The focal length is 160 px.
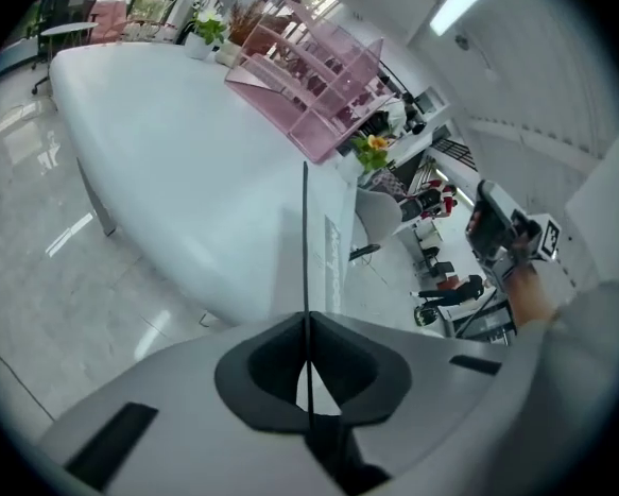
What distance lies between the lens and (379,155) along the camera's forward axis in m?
0.351

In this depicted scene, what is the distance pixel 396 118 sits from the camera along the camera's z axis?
4.463 feet

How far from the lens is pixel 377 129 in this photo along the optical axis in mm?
1462

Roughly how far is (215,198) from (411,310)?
136.46 inches

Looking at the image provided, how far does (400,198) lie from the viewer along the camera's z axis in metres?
2.748

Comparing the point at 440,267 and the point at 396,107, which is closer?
the point at 396,107

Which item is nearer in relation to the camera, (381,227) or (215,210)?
(215,210)

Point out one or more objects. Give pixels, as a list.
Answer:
- pink see-through desk organizer (309, 78)

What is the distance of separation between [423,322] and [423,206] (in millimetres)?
2137

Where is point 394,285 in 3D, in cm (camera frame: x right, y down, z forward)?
(143.7, 64.4, 252.0)

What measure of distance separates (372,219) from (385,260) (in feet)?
6.339

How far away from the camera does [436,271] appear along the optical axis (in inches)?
144.03

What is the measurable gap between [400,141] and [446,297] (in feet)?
10.456

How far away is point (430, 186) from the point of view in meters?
2.085

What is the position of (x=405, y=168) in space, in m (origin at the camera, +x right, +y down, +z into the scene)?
(3.996, -3.261, 5.618)

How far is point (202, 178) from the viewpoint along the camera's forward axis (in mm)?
156

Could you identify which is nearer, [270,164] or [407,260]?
[270,164]

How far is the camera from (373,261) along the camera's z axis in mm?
2267
